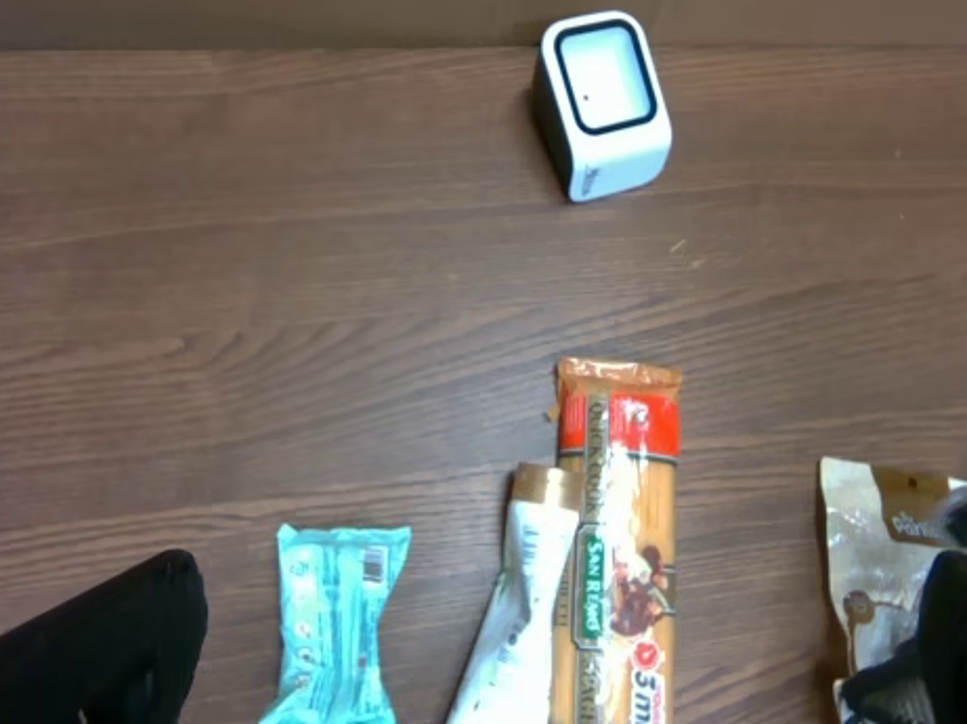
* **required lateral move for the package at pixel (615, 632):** Right.
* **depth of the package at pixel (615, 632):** 44.8cm.
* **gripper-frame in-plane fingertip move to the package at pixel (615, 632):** Right: 4.3cm, then down: 29.3cm.
